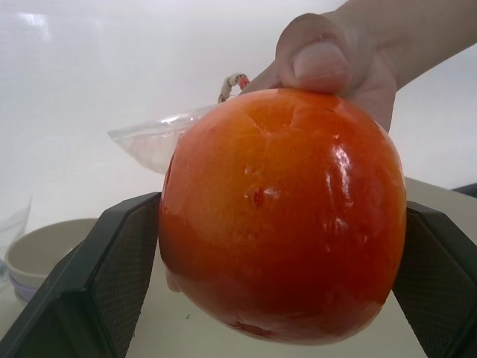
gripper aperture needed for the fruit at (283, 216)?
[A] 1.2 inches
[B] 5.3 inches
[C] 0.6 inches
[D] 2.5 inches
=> D
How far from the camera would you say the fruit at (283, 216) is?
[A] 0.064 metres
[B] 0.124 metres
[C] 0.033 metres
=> A
